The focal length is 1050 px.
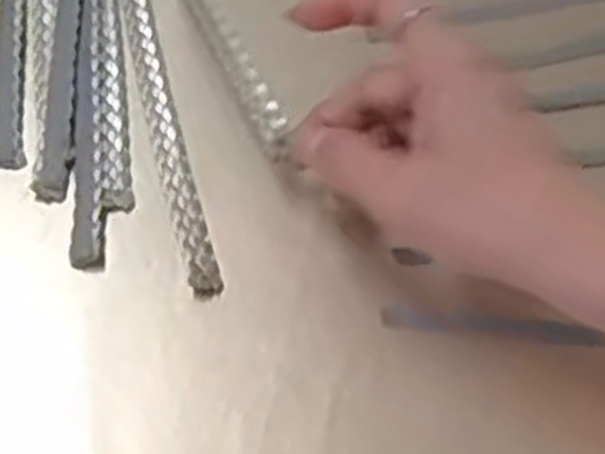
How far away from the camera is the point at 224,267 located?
398 mm

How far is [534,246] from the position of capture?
33.6 cm

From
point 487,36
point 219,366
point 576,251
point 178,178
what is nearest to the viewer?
point 576,251

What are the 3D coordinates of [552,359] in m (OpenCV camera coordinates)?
(0.092, 0.049, 0.391)

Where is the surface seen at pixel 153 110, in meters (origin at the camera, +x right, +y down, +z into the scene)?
(-0.062, -0.048, 0.435)

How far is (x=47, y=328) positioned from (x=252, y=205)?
9.3 cm

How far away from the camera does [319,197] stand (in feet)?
1.377

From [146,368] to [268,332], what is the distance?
0.047 metres

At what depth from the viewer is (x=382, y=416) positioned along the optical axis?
0.373 m

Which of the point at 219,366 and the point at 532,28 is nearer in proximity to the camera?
the point at 219,366

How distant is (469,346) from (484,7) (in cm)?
17.3

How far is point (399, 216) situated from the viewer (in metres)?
0.358

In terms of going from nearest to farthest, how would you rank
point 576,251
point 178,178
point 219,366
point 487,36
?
point 576,251, point 219,366, point 178,178, point 487,36

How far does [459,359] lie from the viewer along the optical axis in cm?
38.8

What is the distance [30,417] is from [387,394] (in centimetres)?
12.6

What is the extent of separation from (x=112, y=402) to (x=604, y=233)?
0.177 m

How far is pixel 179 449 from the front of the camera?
14.24 inches

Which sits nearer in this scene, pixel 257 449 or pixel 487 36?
pixel 257 449

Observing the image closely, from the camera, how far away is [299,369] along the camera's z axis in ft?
1.249

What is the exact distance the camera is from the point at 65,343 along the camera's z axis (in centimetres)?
37.9

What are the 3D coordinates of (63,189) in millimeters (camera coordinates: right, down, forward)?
(-95, -15, 413)

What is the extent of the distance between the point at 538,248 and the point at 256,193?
0.127m
